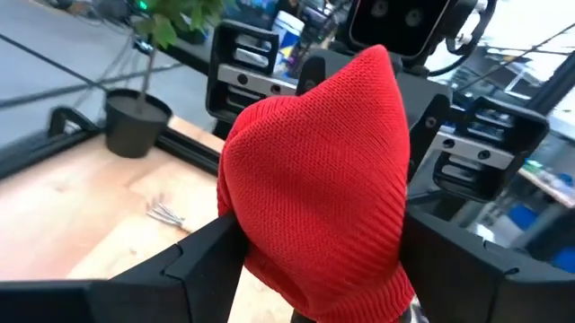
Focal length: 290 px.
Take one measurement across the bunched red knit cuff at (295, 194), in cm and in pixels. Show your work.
Physical size ≈ 6.1 cm
Edge pixels: (218, 203), (406, 183)
Size in pixels = √((406 - 218)² + (203 - 183)²) = 189 px
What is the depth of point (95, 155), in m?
0.516
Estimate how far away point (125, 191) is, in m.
0.481
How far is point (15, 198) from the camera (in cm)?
38.0
